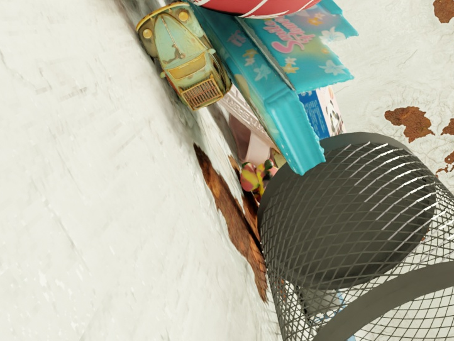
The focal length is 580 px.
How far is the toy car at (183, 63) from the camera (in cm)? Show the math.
Opposite edges: (157, 9), (210, 104)
Real span ≈ 8.7 cm
Span in the image = √((210 − 157)² + (104 − 9)²) = 109 px
Depth = focal length × real span / span in the image = 580 × 8.7 / 109 = 46.3 cm
